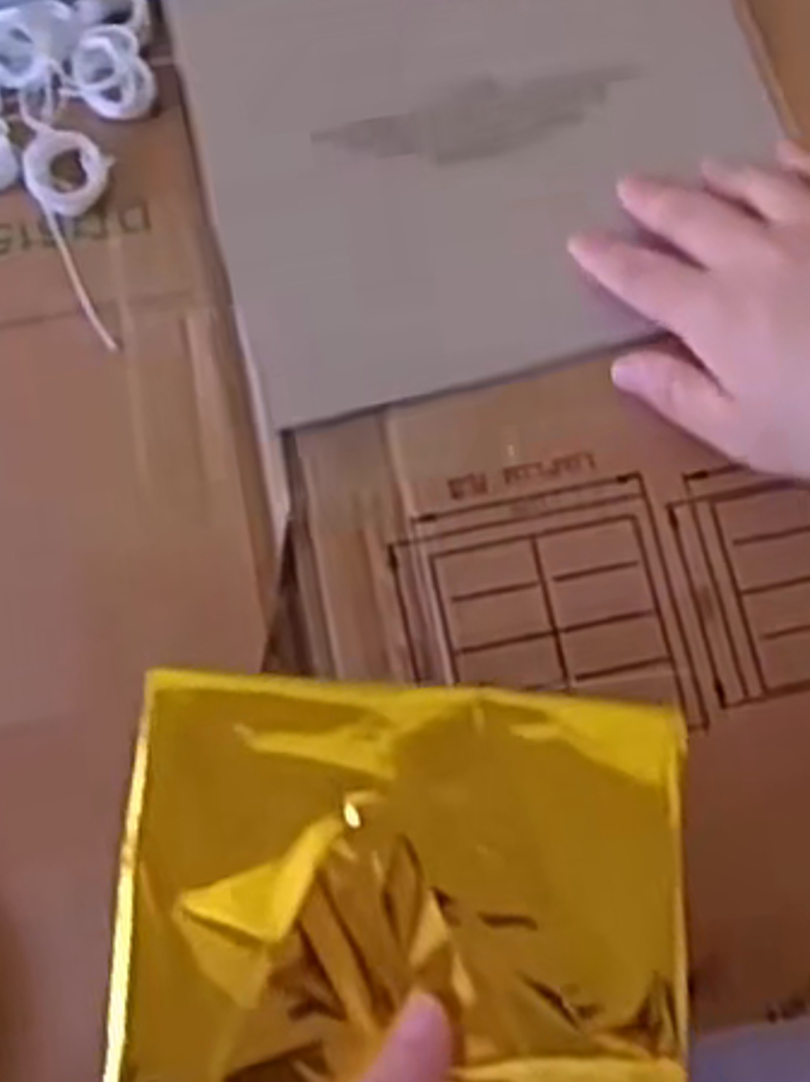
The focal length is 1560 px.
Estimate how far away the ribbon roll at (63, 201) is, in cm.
52.4
